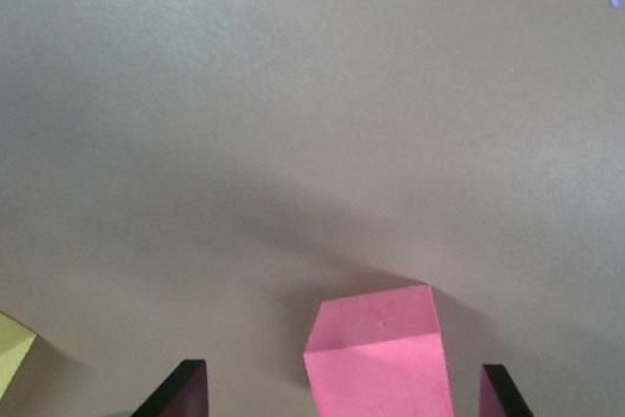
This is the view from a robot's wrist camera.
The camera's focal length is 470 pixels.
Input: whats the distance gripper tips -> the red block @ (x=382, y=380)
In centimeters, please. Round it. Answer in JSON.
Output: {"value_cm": 4}
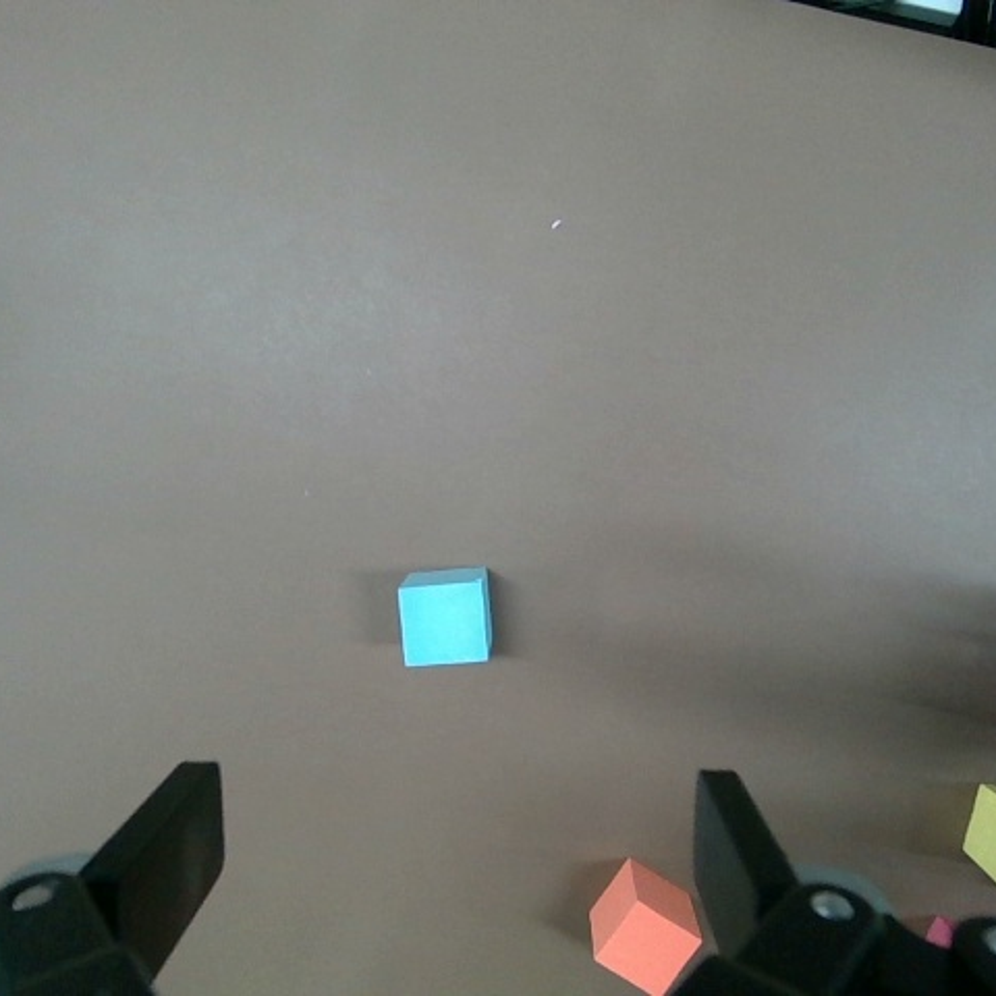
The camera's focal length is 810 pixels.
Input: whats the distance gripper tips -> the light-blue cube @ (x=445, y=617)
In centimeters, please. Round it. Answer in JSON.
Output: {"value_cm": 42}
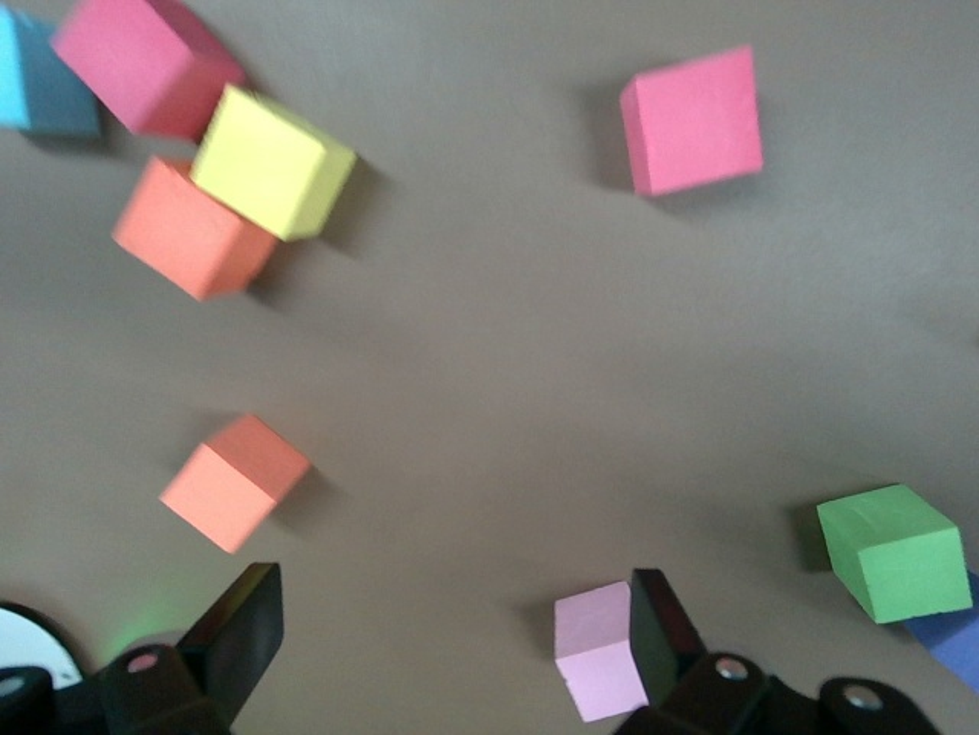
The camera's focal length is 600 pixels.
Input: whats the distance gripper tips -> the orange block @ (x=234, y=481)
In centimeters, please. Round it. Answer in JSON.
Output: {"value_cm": 28}
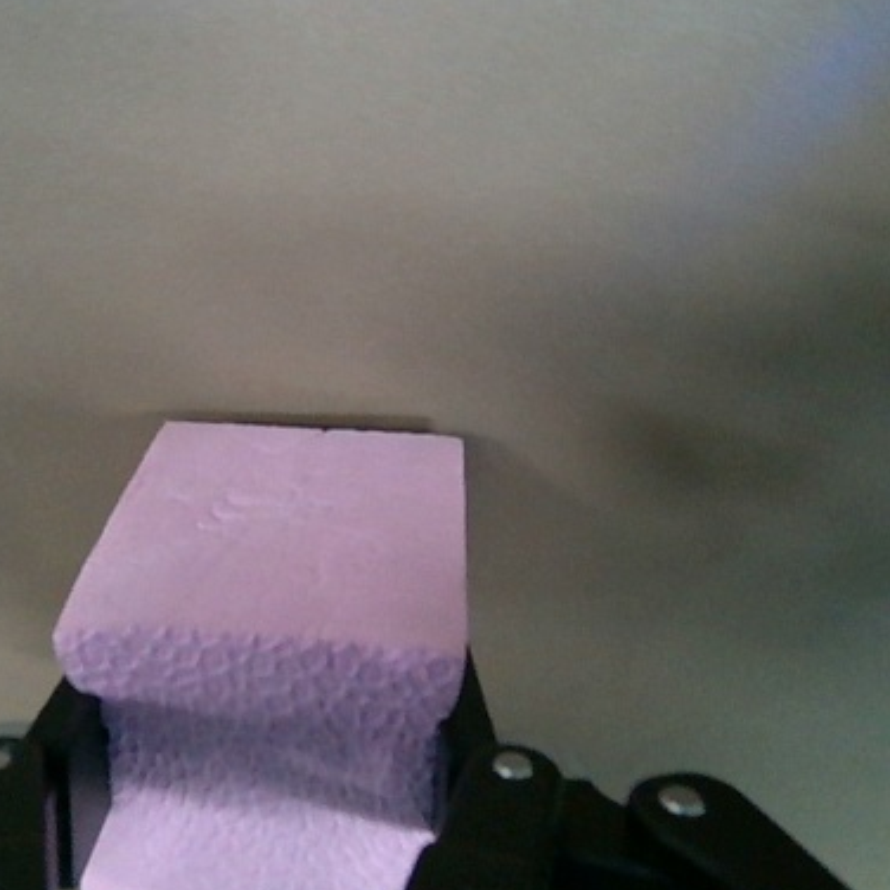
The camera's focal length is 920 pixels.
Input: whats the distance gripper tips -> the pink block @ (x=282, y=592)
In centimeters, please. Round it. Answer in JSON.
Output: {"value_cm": 4}
